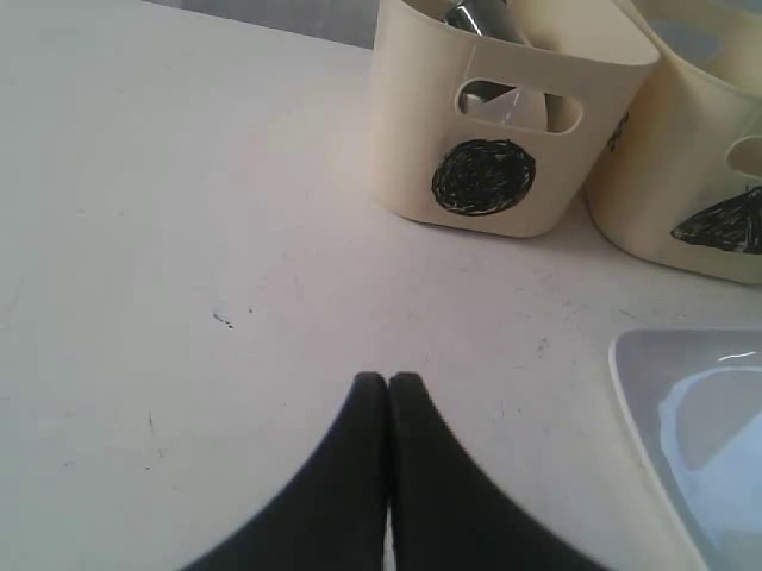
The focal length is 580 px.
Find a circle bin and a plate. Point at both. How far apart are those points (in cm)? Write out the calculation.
Circle bin: at (448, 167), depth ≈ 38.0 cm
Plate: at (686, 383), depth ≈ 35.0 cm
Gap across the image ≈ 19.1 cm
Depth gap = 38.0 - 35.0 = 3.0 cm
Distance = √(gap across the image² + depth gap²) = √(19.1² + 3.0²) = 19.3 cm
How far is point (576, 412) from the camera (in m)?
0.313
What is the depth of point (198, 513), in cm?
22.7
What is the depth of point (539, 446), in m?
0.288
